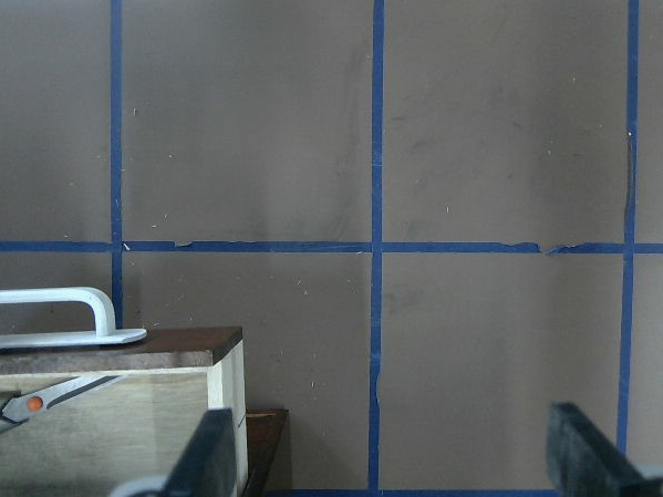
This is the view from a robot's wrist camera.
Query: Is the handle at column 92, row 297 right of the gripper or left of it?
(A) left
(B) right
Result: A
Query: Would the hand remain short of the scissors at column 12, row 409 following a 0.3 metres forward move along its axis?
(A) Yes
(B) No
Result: B
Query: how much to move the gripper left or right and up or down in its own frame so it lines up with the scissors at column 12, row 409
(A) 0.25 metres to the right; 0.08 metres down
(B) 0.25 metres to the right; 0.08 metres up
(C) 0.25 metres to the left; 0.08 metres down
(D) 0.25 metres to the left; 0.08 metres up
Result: C
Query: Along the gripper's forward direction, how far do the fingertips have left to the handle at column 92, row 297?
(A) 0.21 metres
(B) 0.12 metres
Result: A
